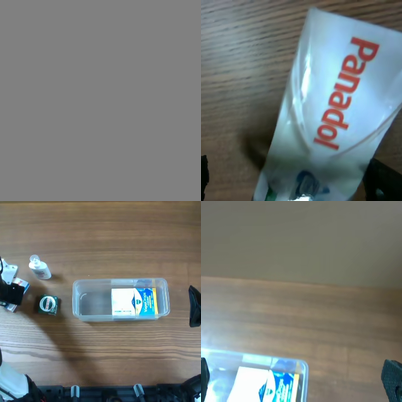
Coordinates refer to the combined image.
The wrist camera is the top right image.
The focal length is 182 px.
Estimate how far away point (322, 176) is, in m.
0.089
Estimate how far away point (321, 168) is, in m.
0.088
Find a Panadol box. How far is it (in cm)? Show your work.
Location: (341, 112)
Opposite edges: (282, 103), (384, 132)
Span in pixels = √((384 − 282)² + (132 − 103)²) = 106 px
Actual span ≈ 4.8 cm
Distance = focal length × actual span / span in pixels = 182 × 4.8 / 106 = 8.2 cm
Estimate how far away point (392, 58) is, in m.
0.072
